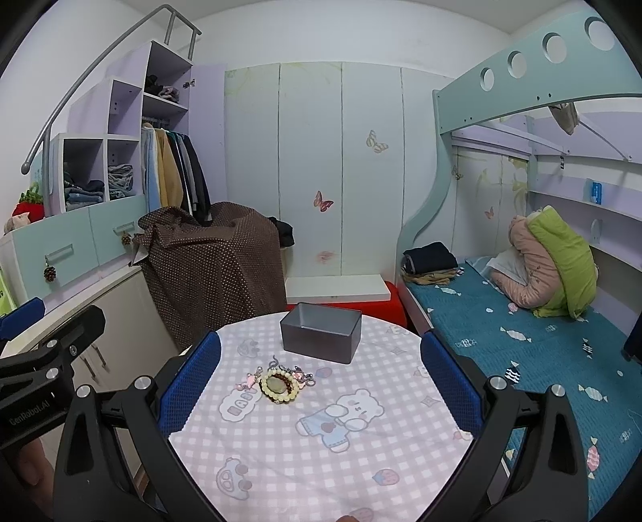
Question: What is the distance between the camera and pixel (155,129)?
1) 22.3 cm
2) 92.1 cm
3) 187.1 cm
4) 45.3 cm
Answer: 2) 92.1 cm

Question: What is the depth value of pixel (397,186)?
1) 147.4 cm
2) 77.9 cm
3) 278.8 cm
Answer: 1) 147.4 cm

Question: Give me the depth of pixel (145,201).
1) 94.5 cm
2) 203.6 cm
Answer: 1) 94.5 cm

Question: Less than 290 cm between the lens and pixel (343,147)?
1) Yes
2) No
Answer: 1) Yes

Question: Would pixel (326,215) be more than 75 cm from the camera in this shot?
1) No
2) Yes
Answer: 2) Yes

